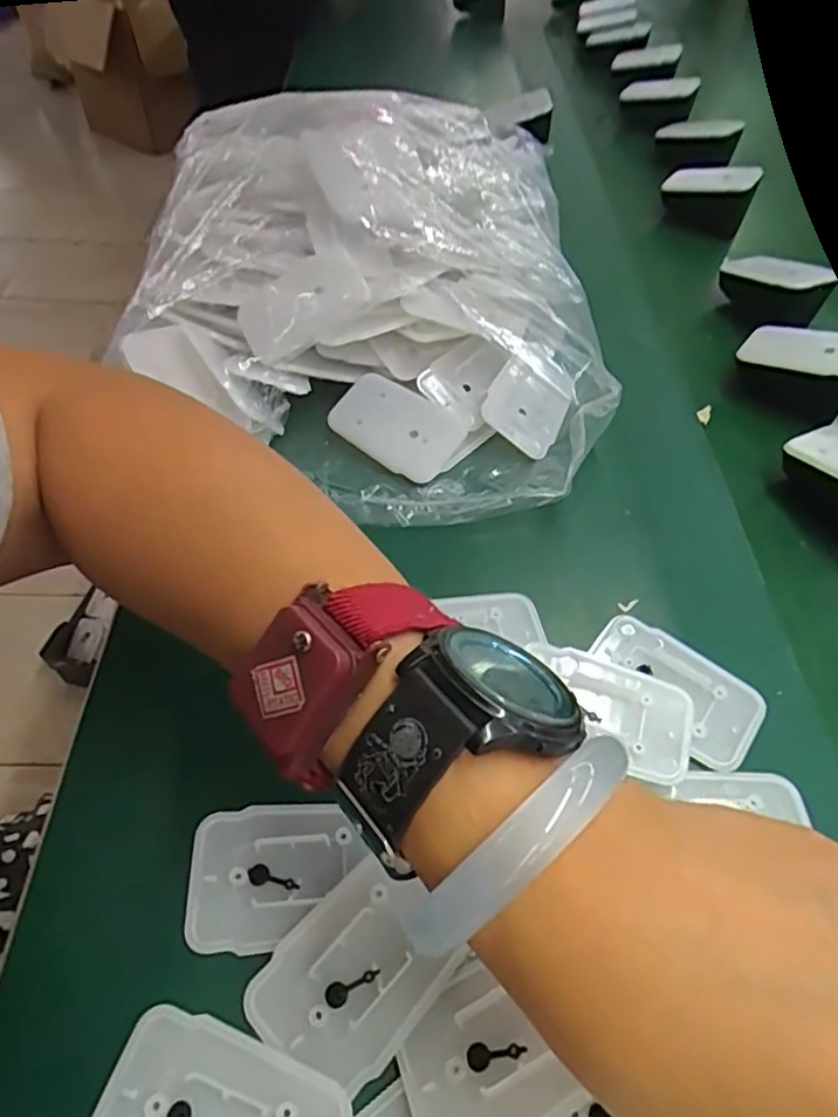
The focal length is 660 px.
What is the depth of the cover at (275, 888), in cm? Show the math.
Edges: (191, 855), (365, 855)
True size: about 5.9 cm
Size in the image = 365 - 191 = 174 px
Depth = focal length * true size / size in the image = 660 * 5.9 / 174 = 22.4 cm
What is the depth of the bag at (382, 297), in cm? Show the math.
Edges: (107, 351), (602, 351)
True size: about 29.3 cm
Size in the image = 602 - 107 = 495 px
Depth = focal length * true size / size in the image = 660 * 29.3 / 495 = 39.1 cm
